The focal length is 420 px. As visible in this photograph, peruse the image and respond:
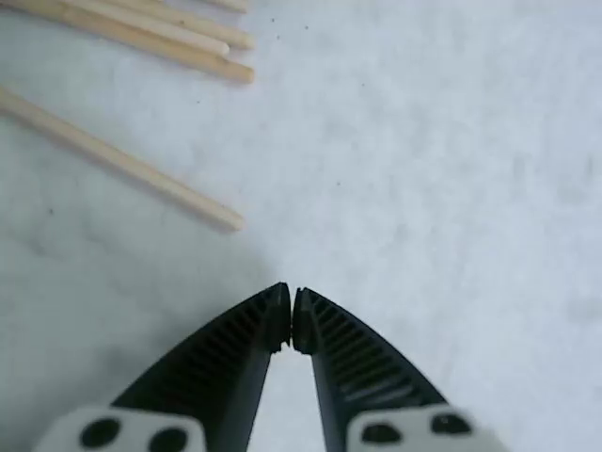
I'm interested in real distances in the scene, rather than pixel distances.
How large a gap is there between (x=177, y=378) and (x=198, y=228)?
0.068 meters

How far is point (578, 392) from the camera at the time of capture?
0.187 meters

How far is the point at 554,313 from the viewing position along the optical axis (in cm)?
18.7

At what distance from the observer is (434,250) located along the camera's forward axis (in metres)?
0.175

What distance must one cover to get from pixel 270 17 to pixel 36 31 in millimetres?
81

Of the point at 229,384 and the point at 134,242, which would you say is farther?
the point at 134,242

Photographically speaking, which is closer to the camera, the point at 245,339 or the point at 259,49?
the point at 245,339

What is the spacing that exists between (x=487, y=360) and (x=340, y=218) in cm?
8.6

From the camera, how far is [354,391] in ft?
0.290

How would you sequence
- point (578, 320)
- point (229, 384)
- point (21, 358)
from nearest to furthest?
point (229, 384), point (21, 358), point (578, 320)

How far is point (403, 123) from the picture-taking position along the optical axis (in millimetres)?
176

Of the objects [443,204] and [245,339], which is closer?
[245,339]

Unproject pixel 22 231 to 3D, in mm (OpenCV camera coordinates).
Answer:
(-92, 2, 135)

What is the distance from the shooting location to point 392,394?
88 millimetres

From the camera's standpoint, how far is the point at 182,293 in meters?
0.147

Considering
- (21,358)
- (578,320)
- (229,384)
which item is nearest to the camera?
(229,384)

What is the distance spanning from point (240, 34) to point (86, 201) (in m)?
0.081

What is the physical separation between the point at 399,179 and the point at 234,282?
7.8 centimetres

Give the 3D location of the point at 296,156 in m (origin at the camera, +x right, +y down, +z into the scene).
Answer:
(-0.005, -0.027, 0.162)

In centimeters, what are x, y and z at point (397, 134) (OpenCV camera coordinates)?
(3.6, -3.8, 17.5)

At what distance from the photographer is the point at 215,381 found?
0.296 feet

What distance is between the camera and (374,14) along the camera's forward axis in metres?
0.176

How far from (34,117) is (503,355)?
19.7 cm
